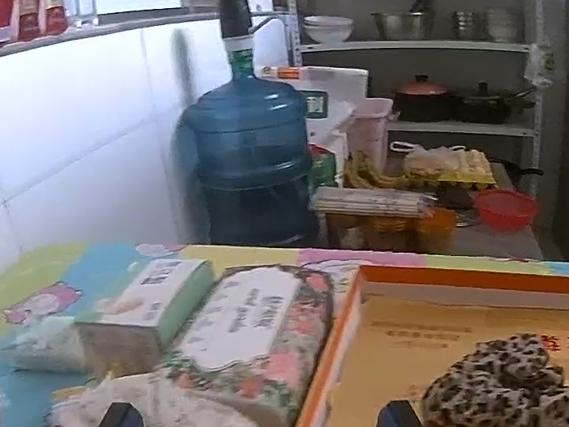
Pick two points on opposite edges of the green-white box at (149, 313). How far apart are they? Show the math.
Actual size: about 11.3 cm
Edges: (86, 365), (209, 265)
Apparent size = sqrt((209 - 86)^2 + (365 - 265)^2) = 159 px
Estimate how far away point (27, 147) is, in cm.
61.8
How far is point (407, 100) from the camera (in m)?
1.906
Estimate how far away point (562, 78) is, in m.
1.775
